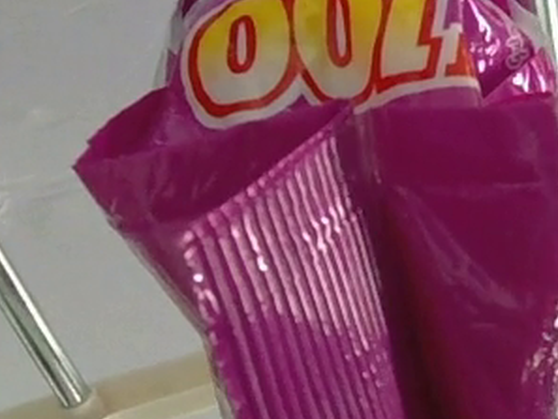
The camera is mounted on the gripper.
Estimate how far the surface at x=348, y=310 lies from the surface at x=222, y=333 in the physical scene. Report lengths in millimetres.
12 mm
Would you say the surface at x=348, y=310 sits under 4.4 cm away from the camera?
no
